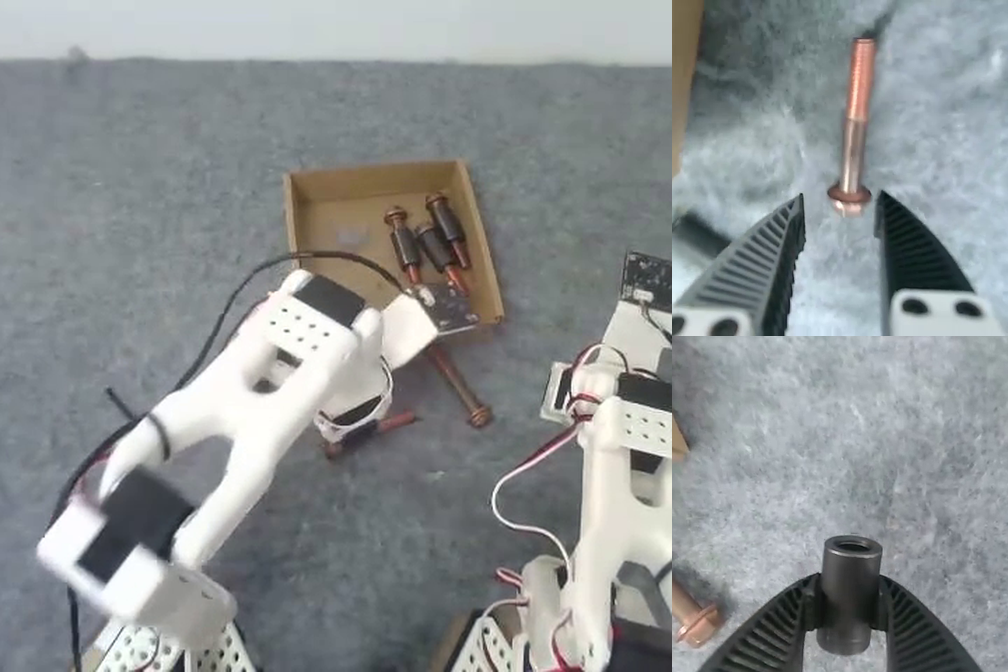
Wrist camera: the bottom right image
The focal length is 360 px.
- will need to grip the upright sleeve at pixel [849, 563], how wide is it
Answer in a sentence.
- The estimated width of the upright sleeve at pixel [849, 563] is 0.7 inches.
